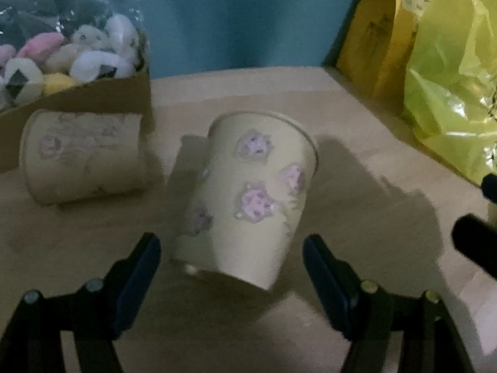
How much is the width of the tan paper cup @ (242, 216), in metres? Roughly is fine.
around 0.05 m
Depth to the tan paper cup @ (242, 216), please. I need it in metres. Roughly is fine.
around 0.10 m
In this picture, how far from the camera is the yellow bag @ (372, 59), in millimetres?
around 251 mm
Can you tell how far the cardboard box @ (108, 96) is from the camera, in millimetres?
around 160 mm
